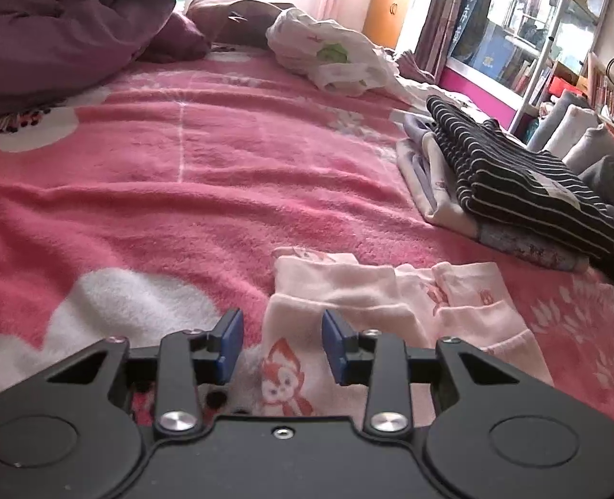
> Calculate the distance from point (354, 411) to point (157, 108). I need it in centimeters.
32.9 cm
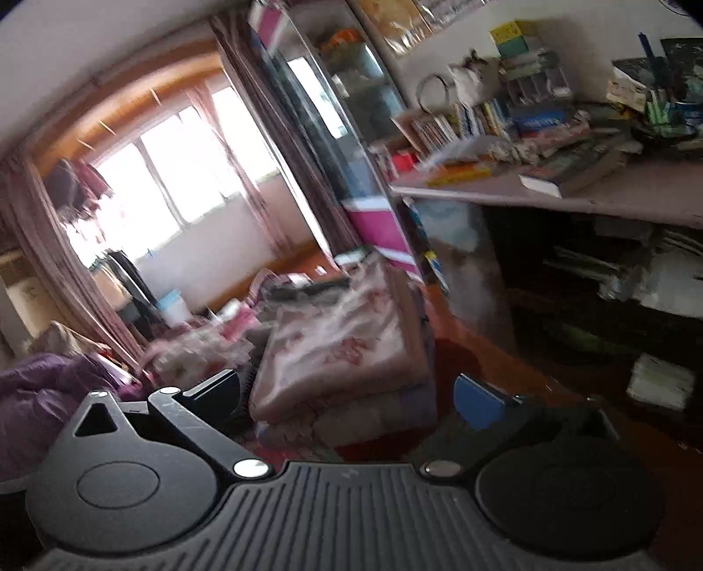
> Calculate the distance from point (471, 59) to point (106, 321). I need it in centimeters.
254.8 cm
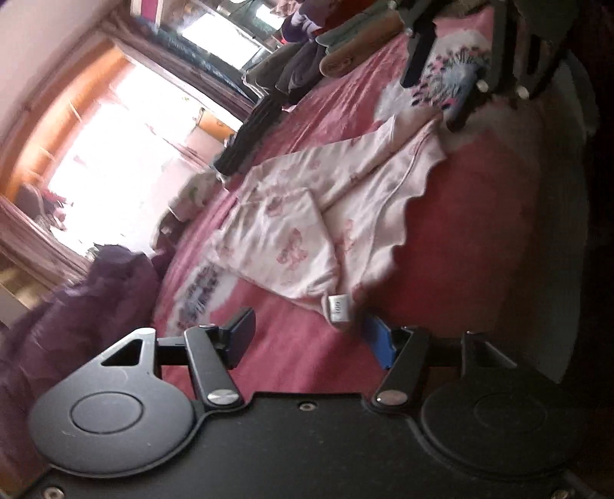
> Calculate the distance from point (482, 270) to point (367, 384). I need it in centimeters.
7.7 cm
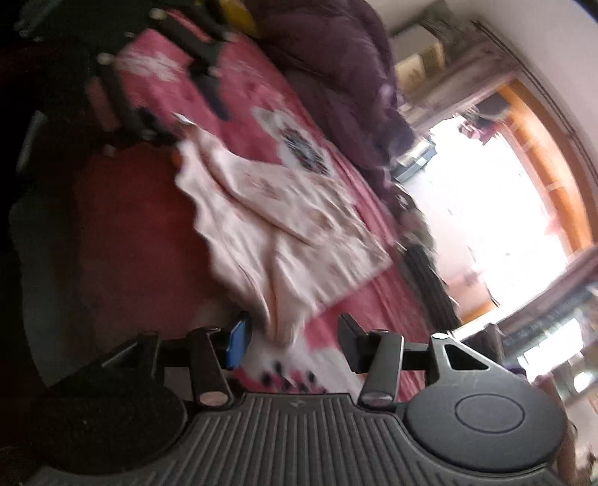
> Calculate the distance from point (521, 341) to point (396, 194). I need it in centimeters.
169.9 cm
